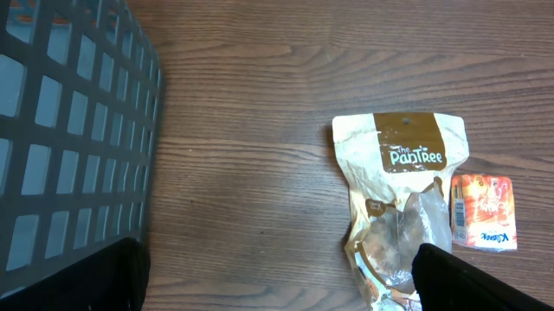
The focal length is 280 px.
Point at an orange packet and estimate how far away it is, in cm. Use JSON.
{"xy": [483, 210], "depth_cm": 29.0}
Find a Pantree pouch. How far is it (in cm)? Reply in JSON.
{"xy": [401, 150], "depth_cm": 28.1}
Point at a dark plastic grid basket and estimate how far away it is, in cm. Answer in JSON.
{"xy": [83, 81], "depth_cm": 17.5}
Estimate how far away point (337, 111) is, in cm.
33.5
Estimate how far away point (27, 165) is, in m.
0.138
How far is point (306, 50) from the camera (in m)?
0.345
